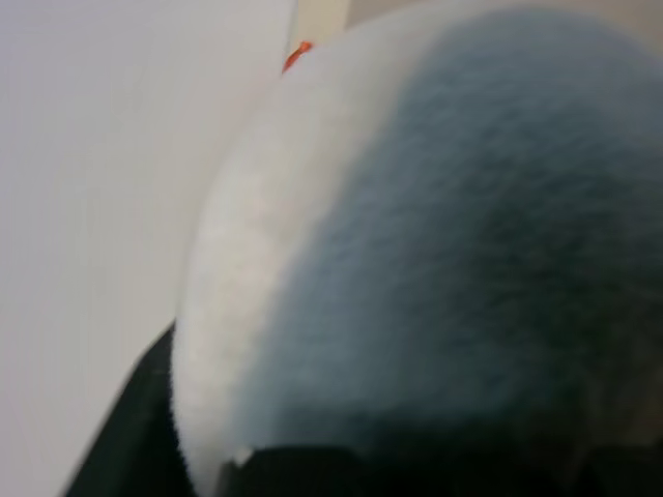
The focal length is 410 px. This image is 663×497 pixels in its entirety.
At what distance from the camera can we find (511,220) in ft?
0.204

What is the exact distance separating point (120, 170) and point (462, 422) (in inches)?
19.26

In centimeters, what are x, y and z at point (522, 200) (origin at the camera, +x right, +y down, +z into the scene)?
(2.9, -0.8, 6.2)

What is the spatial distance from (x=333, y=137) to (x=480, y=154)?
0.078ft

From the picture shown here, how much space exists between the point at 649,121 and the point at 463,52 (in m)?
0.034

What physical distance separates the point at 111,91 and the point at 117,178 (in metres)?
0.094

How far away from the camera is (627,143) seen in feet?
0.212

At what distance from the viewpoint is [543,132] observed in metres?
0.064

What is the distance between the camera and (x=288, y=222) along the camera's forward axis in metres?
0.065

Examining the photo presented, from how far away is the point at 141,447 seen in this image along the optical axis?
0.202ft

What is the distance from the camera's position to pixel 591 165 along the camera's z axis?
0.207 feet

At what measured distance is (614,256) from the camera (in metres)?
0.061

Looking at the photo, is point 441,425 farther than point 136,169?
No

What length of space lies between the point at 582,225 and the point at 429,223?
23 millimetres

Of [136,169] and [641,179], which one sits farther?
[136,169]

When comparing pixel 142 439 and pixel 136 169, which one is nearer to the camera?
pixel 142 439

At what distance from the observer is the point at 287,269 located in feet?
0.204

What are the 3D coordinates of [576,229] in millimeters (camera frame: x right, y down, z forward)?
(37, -3, 62)

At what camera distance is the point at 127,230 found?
1.555 feet

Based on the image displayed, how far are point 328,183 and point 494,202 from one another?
26 millimetres

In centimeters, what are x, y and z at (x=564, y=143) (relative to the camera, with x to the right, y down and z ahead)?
(3.7, -1.7, 6.4)
